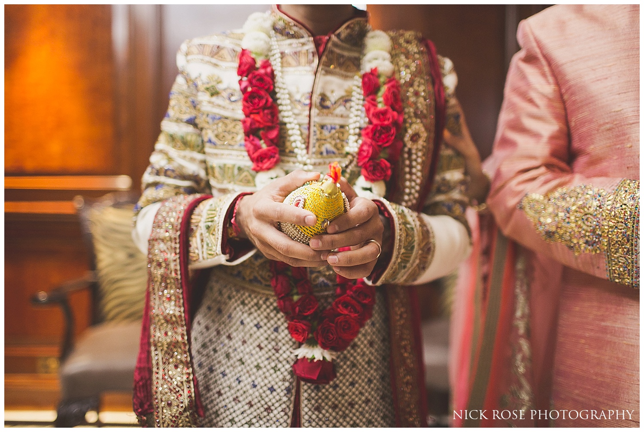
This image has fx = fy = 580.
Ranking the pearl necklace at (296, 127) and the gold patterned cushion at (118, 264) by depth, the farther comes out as the gold patterned cushion.
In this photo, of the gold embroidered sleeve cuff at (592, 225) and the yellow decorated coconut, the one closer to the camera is the yellow decorated coconut.
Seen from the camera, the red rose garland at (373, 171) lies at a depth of 91.7 centimetres.
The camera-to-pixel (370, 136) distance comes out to 92.4 centimetres.
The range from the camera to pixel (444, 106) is 98.2 centimetres.
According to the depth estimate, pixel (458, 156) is 103.0 centimetres from the camera.
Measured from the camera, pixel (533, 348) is 115.8 centimetres away.
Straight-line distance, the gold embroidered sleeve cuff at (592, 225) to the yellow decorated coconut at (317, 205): 51.8 centimetres.
